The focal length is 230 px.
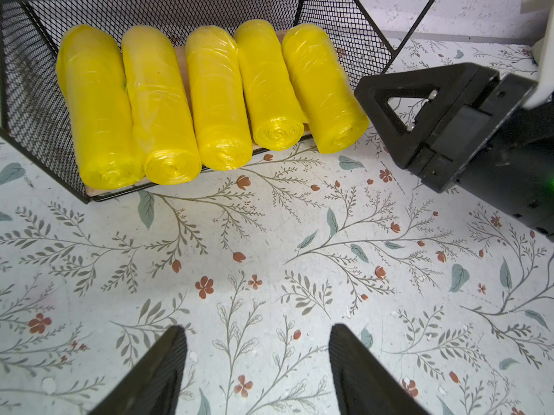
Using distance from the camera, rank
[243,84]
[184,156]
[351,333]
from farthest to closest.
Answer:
[243,84] > [184,156] > [351,333]

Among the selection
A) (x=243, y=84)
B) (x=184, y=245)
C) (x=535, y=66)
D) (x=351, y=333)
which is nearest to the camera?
(x=351, y=333)

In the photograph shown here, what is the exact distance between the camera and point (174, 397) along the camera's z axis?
0.269ft

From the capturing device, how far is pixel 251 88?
223mm

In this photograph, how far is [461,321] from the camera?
0.237 metres

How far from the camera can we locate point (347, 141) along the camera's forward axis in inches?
9.17

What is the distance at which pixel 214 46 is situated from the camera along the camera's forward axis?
217 millimetres

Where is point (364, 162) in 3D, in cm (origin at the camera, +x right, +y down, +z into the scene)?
(10.1, -5.0, 27.9)

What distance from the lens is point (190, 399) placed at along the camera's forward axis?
173 mm

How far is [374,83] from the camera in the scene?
7.32 inches

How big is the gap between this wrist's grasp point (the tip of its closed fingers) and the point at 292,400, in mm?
132

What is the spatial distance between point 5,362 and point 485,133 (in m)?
0.343

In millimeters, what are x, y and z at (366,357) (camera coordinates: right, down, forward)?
(27, 43, 74)

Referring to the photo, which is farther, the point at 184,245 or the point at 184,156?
the point at 184,245

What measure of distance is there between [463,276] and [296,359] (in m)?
0.194

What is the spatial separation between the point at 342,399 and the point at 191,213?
0.181 m

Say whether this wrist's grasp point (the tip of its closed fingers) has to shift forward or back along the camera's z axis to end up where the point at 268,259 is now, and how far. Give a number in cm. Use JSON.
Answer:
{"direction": "forward", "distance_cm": 12.4}

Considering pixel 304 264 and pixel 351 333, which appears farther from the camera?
pixel 304 264

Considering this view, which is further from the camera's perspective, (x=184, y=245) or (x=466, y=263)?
(x=466, y=263)

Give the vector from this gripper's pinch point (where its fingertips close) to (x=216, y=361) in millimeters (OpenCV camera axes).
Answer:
(-43, 66, 89)

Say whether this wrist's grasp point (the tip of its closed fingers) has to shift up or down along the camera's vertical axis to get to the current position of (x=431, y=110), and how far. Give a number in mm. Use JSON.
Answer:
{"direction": "up", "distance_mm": 108}

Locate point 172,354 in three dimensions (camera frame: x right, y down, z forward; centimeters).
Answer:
(-3.7, 4.9, 8.1)

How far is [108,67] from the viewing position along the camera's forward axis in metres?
0.192

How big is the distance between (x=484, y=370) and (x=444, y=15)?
1.620ft

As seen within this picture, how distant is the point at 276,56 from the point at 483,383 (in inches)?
13.57

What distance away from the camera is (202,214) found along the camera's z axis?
22.1 cm

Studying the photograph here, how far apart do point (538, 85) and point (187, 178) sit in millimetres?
230
